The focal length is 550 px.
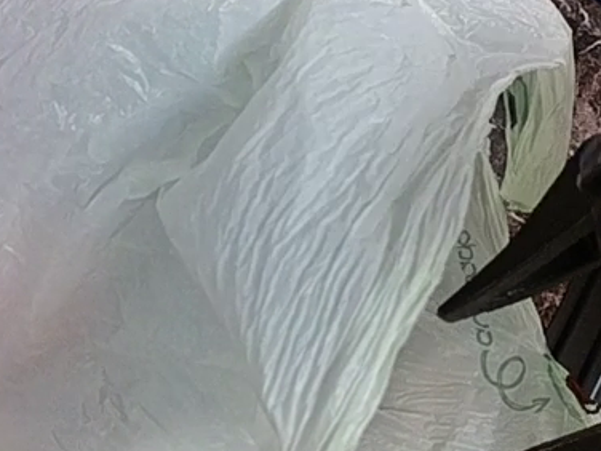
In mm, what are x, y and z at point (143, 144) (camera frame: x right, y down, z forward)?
(-61, -31, 206)

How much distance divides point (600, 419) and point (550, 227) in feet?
0.84

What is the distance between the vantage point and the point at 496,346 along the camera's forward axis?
0.710 feet

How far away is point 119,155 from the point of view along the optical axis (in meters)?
0.21

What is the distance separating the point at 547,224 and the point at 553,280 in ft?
0.13

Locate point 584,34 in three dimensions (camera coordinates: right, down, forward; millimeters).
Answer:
(269, -179, 449)

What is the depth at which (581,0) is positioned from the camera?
467mm

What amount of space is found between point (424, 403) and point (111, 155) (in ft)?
0.53

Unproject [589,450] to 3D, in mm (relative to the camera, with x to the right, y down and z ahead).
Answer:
(81, 63, 130)

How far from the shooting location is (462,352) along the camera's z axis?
216 mm

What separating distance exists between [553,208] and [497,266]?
1.01 inches

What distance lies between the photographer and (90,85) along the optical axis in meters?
0.21

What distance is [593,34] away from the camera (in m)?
0.45

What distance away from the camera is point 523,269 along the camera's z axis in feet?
0.51

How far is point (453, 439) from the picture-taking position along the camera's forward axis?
20.9cm

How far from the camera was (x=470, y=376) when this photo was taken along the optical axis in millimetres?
214
